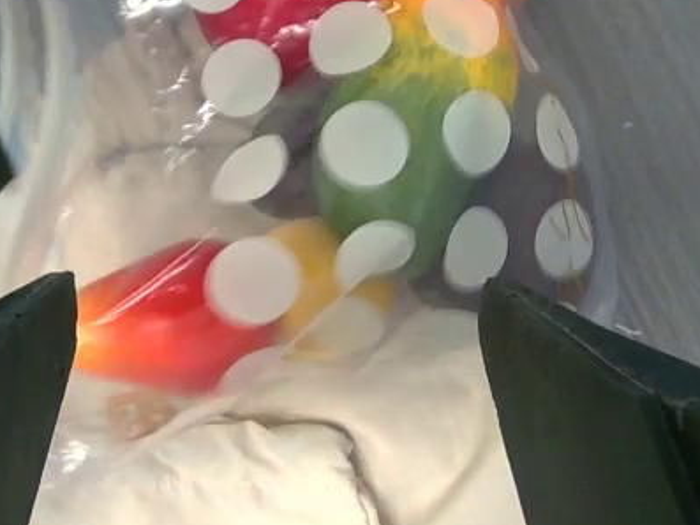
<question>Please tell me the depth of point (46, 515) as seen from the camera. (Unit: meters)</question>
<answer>0.336 meters.</answer>
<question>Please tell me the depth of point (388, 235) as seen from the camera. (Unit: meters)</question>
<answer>0.242 meters.</answer>
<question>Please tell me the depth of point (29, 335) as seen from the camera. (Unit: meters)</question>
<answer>0.119 meters.</answer>
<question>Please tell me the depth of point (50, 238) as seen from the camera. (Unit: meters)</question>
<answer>0.236 meters.</answer>
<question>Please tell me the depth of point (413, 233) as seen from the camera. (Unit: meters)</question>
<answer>0.246 meters.</answer>
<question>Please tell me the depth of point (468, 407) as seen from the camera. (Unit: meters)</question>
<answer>0.333 meters.</answer>
